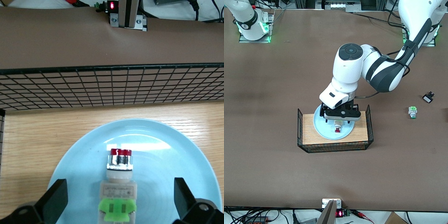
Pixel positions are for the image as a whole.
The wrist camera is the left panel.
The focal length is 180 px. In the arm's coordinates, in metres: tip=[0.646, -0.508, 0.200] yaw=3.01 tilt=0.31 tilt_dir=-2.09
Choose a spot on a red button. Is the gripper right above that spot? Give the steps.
Red button: pixel (118, 180)
Spot straight below the gripper: (120, 178)
Gap right in the image ≈ -0.002 m
Gap up in the image ≈ -0.001 m
Image right, in the arm's axes = (cos(yaw), sin(yaw)) = (cos(3.01), sin(3.01)) = (-0.991, 0.131)
Image up, in the arm's axes = (-sin(yaw), cos(yaw)) = (-0.131, -0.991)
Move = gap right · image right + gap up · image up = -0.002 · (-0.991, 0.131) + (-0.001) · (-0.131, -0.991) = (0.002, 0.001) m
Goal = tip + move = (0.646, -0.508) + (0.002, 0.001) = (0.648, -0.507) m
Distance to move = √(0.002² + 0.001²) = 0.002 m
Lined up (within 0.02 m)? 0.002 < 0.02, so yes
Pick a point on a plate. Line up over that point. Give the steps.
Plate: pixel (183, 154)
Spot straight below the gripper: (120, 178)
Gap right in the image ≈ 0.077 m
Gap up in the image ≈ 0.023 m
Image right, in the arm's axes = (cos(yaw), sin(yaw)) = (cos(3.01), sin(3.01)) = (-0.991, 0.131)
Image up, in the arm's axes = (-sin(yaw), cos(yaw)) = (-0.131, -0.991)
Move = gap right · image right + gap up · image up = 0.077 · (-0.991, 0.131) + 0.023 · (-0.131, -0.991) = (-0.079, -0.013) m
Goal = tip + move = (0.646, -0.508) + (-0.079, -0.013) = (0.567, -0.521) m
Distance to move = √((-0.079)² + (-0.013)²) = 0.080 m
Lined up before moving (within 0.02 m)? 0.080 ≥ 0.02, so no
